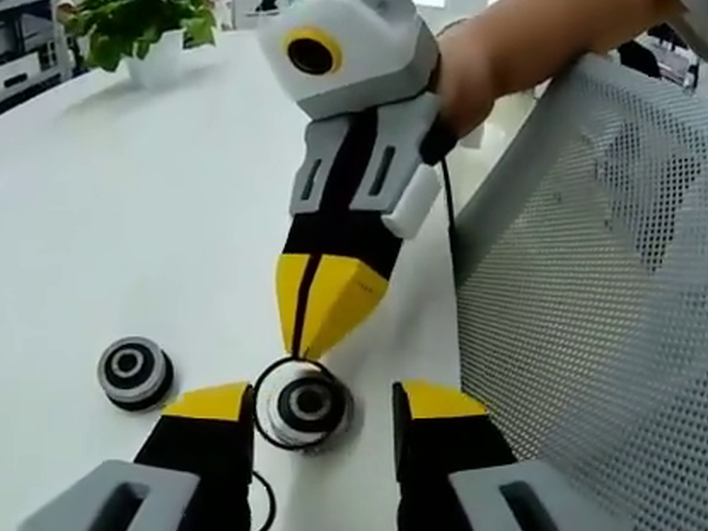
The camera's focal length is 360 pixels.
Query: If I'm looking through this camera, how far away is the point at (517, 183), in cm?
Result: Approx. 25.7 cm.
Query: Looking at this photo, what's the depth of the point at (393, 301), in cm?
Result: Approx. 23.8 cm.
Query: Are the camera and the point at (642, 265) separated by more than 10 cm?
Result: Yes.
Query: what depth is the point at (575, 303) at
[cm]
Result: Approx. 18.3 cm.
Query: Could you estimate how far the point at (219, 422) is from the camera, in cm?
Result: Approx. 8.5 cm.
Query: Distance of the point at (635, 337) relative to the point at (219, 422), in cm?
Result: Approx. 18.4 cm.
